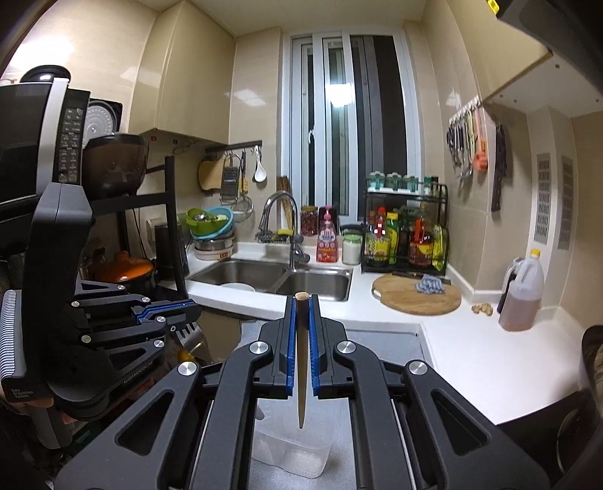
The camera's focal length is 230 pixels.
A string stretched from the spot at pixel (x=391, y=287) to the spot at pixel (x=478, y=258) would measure 0.345 m.
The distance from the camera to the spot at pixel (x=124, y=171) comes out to 0.504 m.
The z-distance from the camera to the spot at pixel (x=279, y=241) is 1.105 m.
